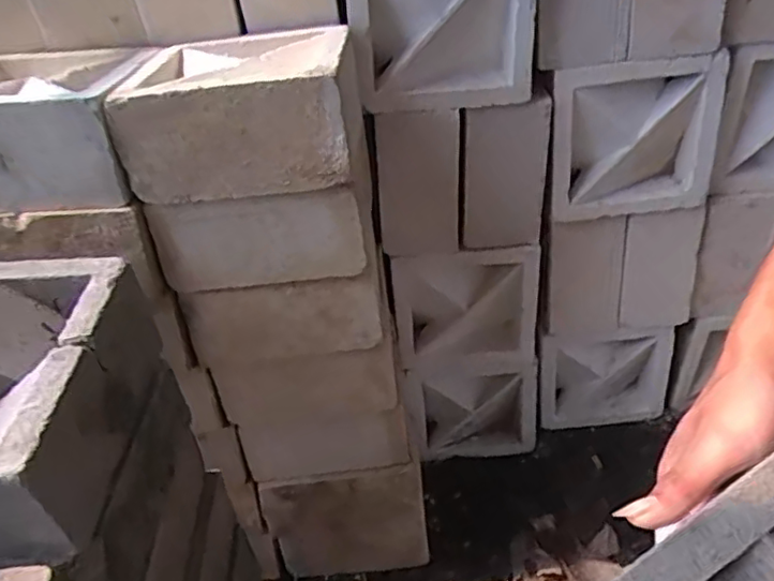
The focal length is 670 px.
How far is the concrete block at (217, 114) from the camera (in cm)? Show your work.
Opposite edges: (109, 131), (359, 100)
Actual size ~ 24.4 cm
Apparent size = sqrt((359 - 109)**2 + (131 - 100)**2) = 252 px
Distance from the camera = focal length * actual size / apparent size = 670 * 24.4 / 252 = 64.9 cm
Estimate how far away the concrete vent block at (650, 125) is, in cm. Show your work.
Opposite edges: (553, 132), (718, 132)
Actual size ~ 20.6 cm
Apparent size = 718 - 553 = 165 px
Distance from the camera = focal length * actual size / apparent size = 670 * 20.6 / 165 = 83.6 cm
